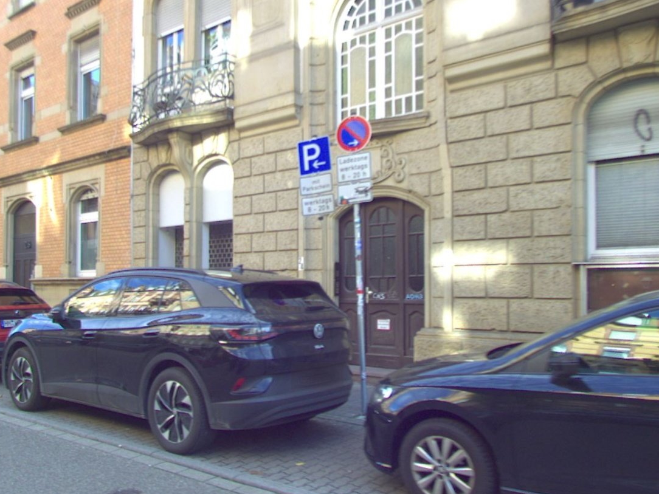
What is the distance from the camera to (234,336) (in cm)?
473

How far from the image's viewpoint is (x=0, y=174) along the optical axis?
15369 millimetres

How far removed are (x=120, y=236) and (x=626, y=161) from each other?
908 centimetres

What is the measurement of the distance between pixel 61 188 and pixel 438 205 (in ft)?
30.5

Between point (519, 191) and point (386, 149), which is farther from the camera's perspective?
point (386, 149)

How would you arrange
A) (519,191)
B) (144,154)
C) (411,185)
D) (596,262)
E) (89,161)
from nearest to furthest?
(596,262), (519,191), (411,185), (144,154), (89,161)

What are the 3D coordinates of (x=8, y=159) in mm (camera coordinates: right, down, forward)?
(-8371, -2236, 15157)

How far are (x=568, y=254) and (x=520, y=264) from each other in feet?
1.77

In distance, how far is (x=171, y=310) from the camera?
5.58 metres

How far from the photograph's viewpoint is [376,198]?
268 inches

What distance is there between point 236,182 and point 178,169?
1.74m

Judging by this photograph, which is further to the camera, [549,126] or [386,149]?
[386,149]

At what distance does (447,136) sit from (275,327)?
4298 mm

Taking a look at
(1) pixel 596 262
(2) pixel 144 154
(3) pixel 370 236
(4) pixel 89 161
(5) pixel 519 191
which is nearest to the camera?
(1) pixel 596 262

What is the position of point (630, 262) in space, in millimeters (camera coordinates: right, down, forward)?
(3168, 168, 6824)

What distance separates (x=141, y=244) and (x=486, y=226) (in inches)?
271

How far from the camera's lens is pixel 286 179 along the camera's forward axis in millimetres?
9645

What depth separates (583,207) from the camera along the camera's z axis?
284 inches

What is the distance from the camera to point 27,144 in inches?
572

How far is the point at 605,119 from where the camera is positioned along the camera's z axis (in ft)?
24.1

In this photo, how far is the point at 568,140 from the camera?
7297 mm

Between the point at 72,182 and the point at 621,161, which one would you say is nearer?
the point at 621,161

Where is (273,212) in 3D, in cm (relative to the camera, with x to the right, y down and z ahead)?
(-92, -54, 978)
